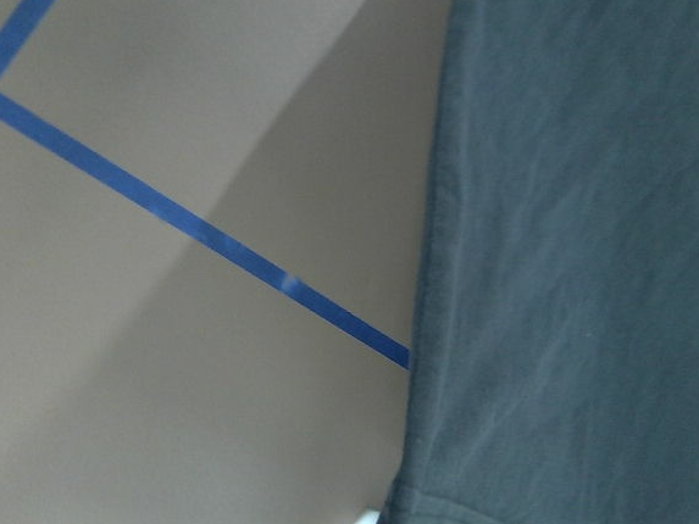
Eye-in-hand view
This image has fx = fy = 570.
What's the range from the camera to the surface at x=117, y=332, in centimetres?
I'd say 27cm.
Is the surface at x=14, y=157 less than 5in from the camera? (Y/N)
N
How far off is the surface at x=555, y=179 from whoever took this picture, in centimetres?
The surface at x=555, y=179 sits about 29cm away.
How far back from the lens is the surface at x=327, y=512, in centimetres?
31cm from the camera.
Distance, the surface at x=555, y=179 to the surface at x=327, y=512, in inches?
Just about 8in.
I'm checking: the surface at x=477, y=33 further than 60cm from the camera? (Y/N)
N
